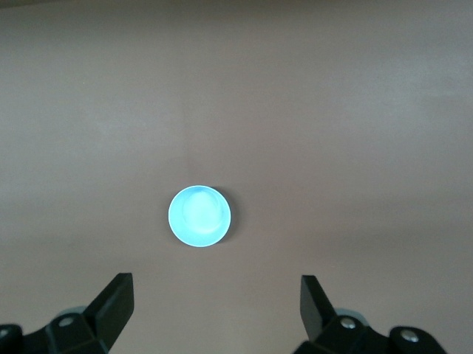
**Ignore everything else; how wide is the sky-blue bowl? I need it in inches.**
around 4.8 inches

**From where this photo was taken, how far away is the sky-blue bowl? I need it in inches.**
around 22.9 inches

